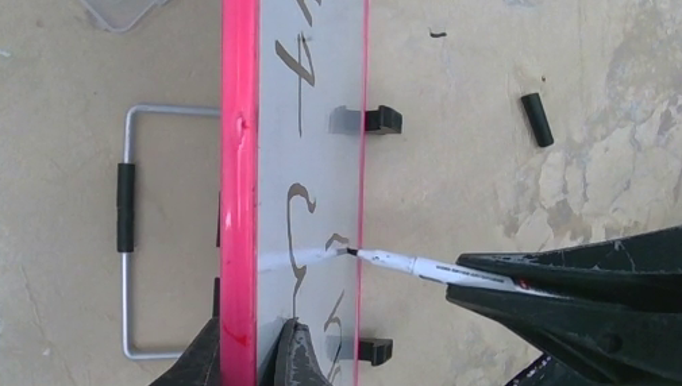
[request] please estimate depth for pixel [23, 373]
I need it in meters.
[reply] ~0.315 meters
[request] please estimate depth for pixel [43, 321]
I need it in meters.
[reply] ~0.320 meters
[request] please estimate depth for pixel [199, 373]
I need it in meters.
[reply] ~0.101 meters
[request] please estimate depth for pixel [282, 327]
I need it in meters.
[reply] ~0.130 meters
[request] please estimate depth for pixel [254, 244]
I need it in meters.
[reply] ~0.105 meters
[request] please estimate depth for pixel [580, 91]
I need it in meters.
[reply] ~0.468 meters
